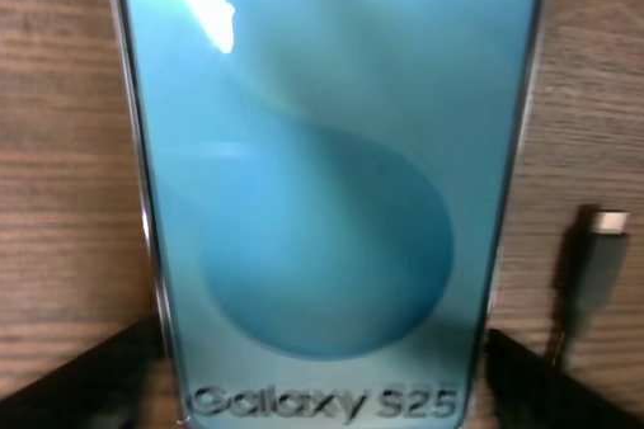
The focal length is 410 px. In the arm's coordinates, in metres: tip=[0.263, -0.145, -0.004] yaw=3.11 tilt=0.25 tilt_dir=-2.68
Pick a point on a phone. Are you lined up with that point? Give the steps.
Phone: pixel (328, 84)
Spot straight below the gripper: (317, 347)
Error right in the image ≈ 0.000 m
Error up in the image ≈ 0.059 m
Image right, in the arm's axes = (cos(yaw), sin(yaw)) = (cos(3.11), sin(3.11)) = (-1.000, 0.032)
Image up, in the arm's axes = (-sin(yaw), cos(yaw)) = (-0.032, -1.000)
Move = error right × image right + error up × image up = 0.000 × (-1.000, 0.032) + 0.059 × (-0.032, -1.000) = (-0.002, -0.059) m
Target = tip + move = (0.263, -0.145) + (-0.002, -0.059) = (0.261, -0.204) m
Length of the move = √((-0.002)² + (-0.059)²) = 0.059 m
Lined up (within 0.02 m)? 0.059 ≥ 0.02, so no
